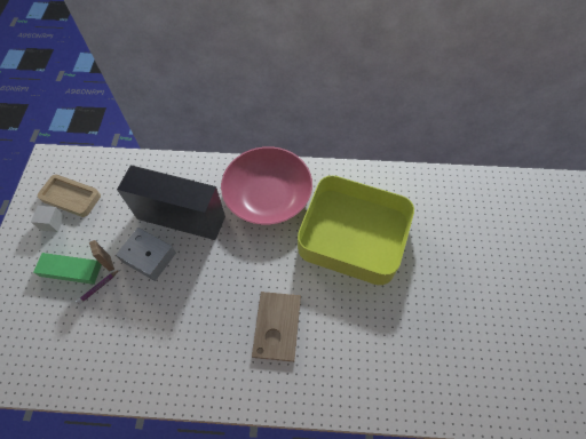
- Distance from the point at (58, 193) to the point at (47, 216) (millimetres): 71
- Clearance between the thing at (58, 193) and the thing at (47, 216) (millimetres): 10
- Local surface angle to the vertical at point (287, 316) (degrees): 90
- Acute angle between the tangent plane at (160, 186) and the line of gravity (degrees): 90
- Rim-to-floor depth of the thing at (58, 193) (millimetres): 8
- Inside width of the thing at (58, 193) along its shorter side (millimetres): 42
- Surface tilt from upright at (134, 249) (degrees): 89
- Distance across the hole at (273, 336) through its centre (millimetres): 27
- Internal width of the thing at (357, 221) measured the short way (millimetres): 158
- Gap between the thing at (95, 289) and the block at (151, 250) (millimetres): 12
